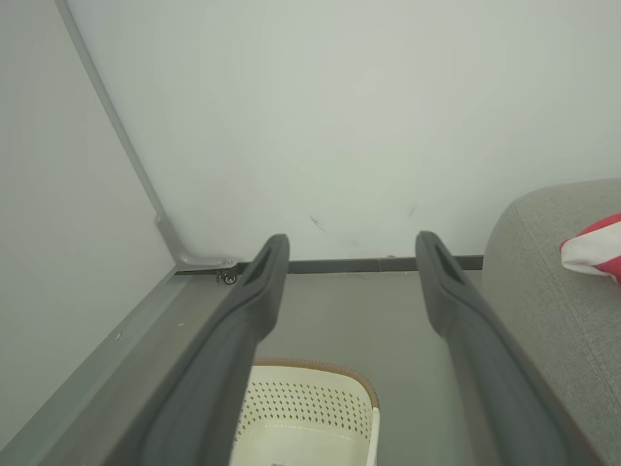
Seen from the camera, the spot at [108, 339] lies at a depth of 852 millimeters.
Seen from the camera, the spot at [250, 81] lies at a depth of 763 millimeters.
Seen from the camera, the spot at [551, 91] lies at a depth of 590 millimeters.
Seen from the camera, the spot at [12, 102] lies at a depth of 684 millimeters.
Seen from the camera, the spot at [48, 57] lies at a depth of 757 millimeters.
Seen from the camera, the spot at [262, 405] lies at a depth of 623 millimeters.
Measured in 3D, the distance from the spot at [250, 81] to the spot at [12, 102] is 496 millimeters.
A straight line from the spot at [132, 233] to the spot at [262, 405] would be 623 millimeters long.
